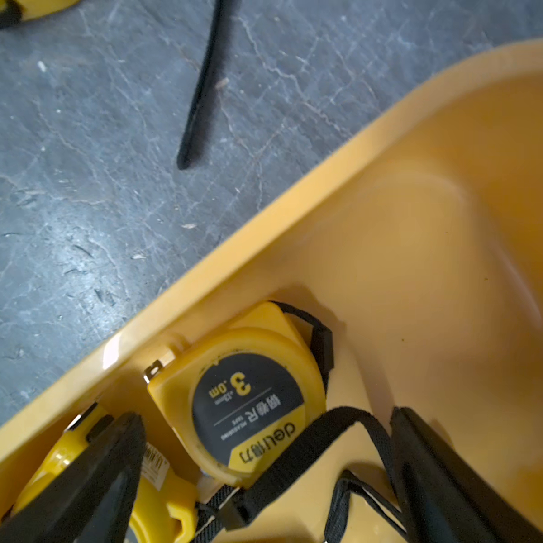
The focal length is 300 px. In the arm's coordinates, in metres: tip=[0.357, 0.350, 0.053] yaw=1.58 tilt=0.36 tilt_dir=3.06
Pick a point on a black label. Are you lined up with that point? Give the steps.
Black label: pixel (245, 399)
Spot straight below the gripper: (265, 421)
Gap right in the image ≈ -0.007 m
Gap up in the image ≈ 0.007 m
Image right, in the arm's axes = (cos(yaw), sin(yaw)) = (cos(1.58), sin(1.58)) = (-0.009, 1.000)
Image up, in the arm's axes = (-sin(yaw), cos(yaw)) = (-1.000, -0.009)
Move = gap right · image right + gap up · image up = -0.007 · (-0.009, 1.000) + 0.007 · (-1.000, -0.009) = (-0.007, -0.007) m
Target = tip + move = (0.357, 0.350) + (-0.007, -0.007) = (0.350, 0.343) m
Length of the move = √((-0.007)² + (-0.007)²) = 0.010 m
Lined up (within 0.02 m)? 0.010 < 0.02, so yes
